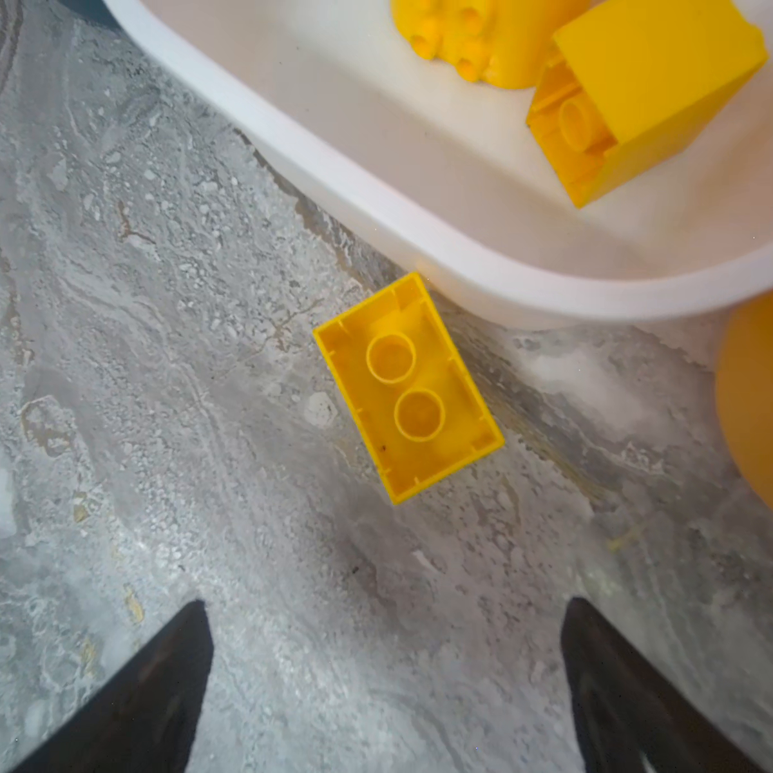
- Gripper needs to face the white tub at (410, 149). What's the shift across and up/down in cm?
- right: 1 cm and up: 9 cm
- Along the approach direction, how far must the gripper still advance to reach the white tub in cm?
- approx. 9 cm
